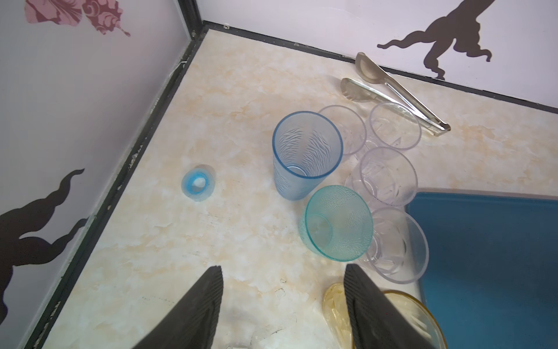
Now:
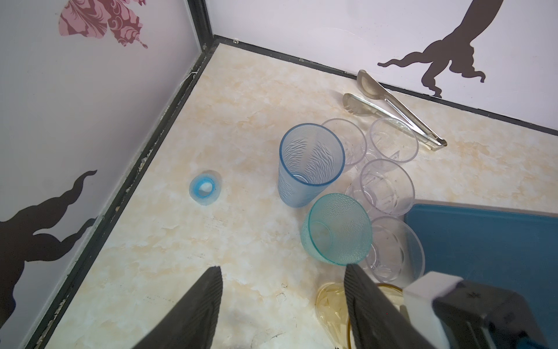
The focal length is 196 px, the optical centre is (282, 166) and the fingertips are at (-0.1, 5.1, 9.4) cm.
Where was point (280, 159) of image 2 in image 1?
[273, 151]
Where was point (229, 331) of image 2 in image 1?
[227, 329]
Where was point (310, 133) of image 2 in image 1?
[306, 122]
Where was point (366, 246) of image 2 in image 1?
[367, 240]
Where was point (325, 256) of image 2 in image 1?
[324, 251]
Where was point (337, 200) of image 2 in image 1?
[336, 192]
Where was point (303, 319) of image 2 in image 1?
[303, 314]
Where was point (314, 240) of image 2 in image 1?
[312, 235]
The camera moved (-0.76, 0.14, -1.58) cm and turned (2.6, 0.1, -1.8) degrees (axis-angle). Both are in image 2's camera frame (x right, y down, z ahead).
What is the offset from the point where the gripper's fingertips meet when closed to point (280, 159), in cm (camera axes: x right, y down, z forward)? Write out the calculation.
In image 1: (273, 151)
Lens distortion: small
With the camera's turn undone = (273, 151) rotated by (-2.6, -0.1, 1.8) degrees = (273, 160)
Shift in x = 273 - 280 = -7 px, too small to triangulate
Depth by eye ≈ 23.4 cm
Right of the camera = (x - centre x) · depth / focal length = (280 - 282) · 23.4 / 196 = -0.2 cm
Down from the camera = (y - centre y) · depth / focal length = (159 - 166) · 23.4 / 196 = -0.8 cm
Offset = (right, down, depth) - fingertips = (-0.2, -0.8, 23.4) - (-0.1, 5.1, 9.4) = (-0.1, -5.9, 14.0) cm
Would closing now pinch that exact spot? no
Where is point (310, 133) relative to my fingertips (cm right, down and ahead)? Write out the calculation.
In image 1: (306, 122)
Lens distortion: small
With the camera's turn undone = (306, 122) rotated by (-2.6, -0.1, 1.8) degrees = (307, 132)
Shift in x = 307 - 310 = -3 px, too small to triangulate
Depth by eye ≈ 27.1 cm
Right of the camera ≈ 3.9 cm
Down from the camera ≈ -4.2 cm
Offset = (right, down, depth) - fingertips = (3.9, -4.2, 27.1) - (-0.1, 5.1, 9.4) = (4.0, -9.3, 17.7) cm
Would closing now pinch that exact spot? no
